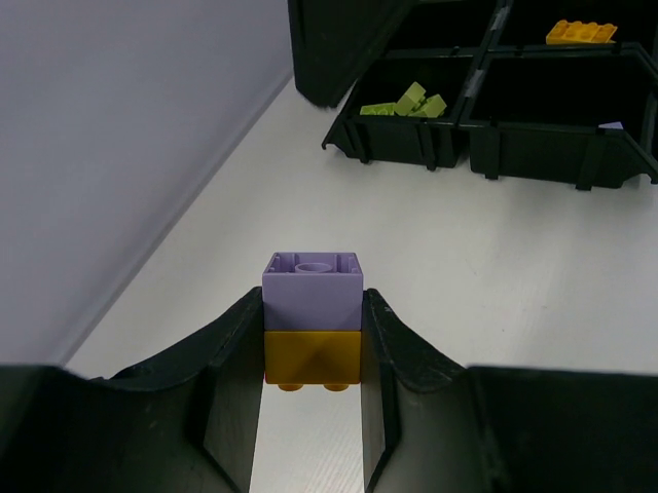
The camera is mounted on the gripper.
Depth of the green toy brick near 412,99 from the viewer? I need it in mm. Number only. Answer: 500
